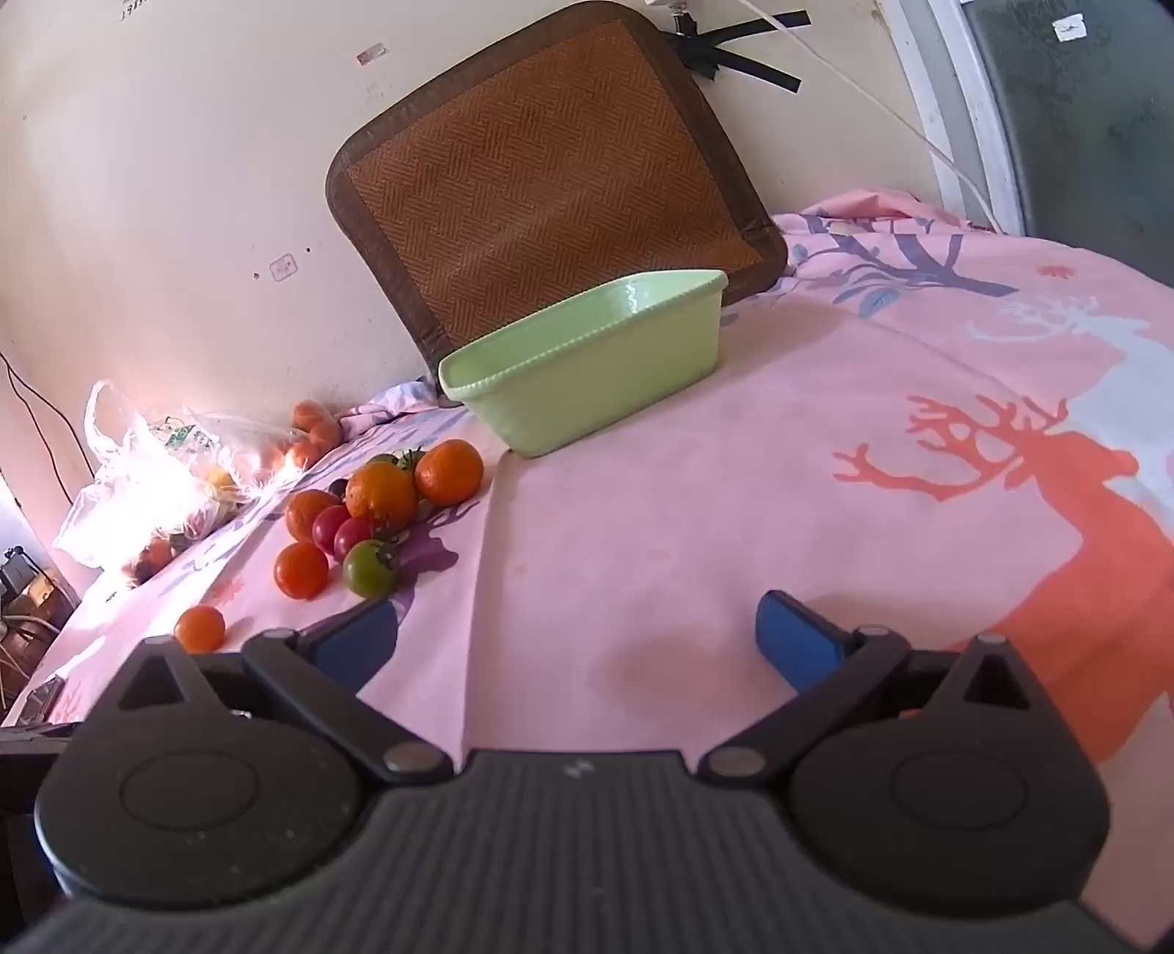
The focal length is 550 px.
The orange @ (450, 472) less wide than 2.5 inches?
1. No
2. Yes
2.
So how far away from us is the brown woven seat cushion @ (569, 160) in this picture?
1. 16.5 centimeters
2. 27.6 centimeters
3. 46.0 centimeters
3.
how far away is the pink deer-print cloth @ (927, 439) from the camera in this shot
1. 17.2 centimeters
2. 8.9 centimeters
1.
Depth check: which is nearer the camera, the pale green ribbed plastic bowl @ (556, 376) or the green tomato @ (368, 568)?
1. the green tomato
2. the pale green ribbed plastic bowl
1.
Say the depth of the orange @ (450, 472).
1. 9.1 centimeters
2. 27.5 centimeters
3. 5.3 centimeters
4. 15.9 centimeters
2.
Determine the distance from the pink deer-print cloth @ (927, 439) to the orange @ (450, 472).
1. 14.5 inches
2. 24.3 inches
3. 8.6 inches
3.
